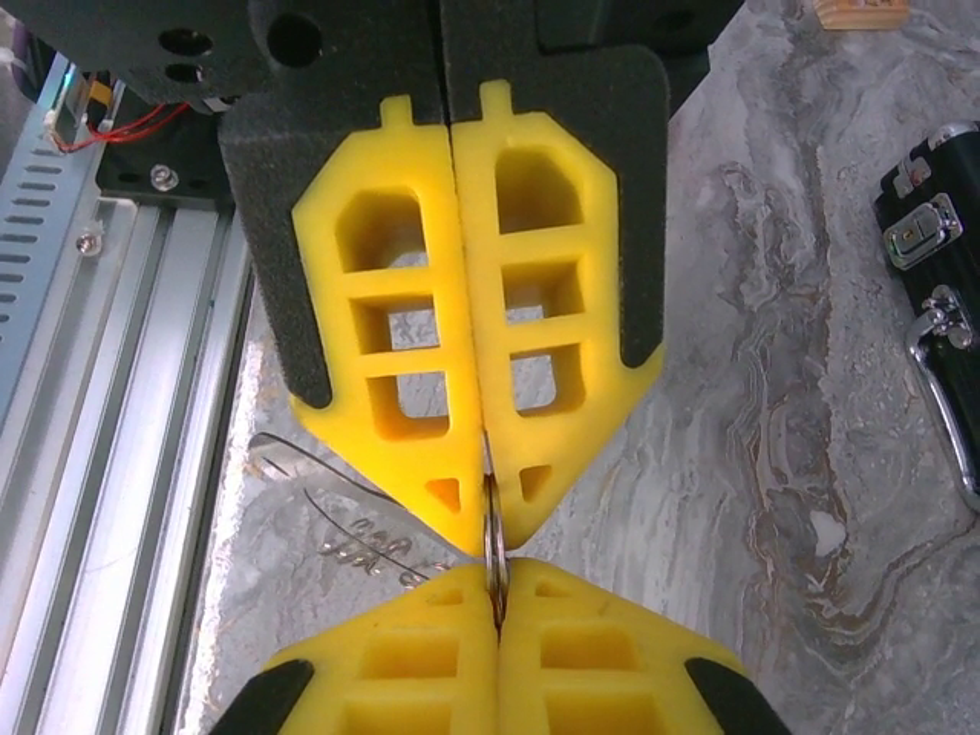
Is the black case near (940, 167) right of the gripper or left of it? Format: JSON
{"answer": "right"}
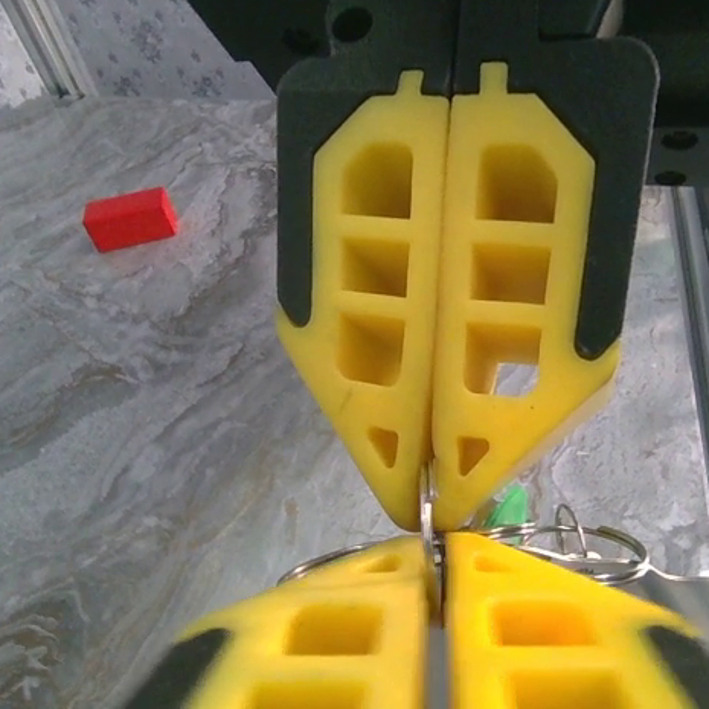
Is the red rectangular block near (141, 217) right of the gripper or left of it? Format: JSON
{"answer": "left"}
